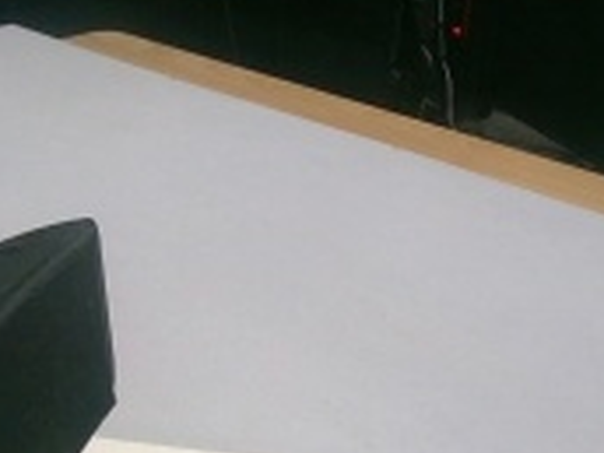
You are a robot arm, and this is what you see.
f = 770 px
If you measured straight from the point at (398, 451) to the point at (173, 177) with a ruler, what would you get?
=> 23.8 cm
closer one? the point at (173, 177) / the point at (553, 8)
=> the point at (173, 177)
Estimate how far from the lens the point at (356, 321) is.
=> 33.0 cm
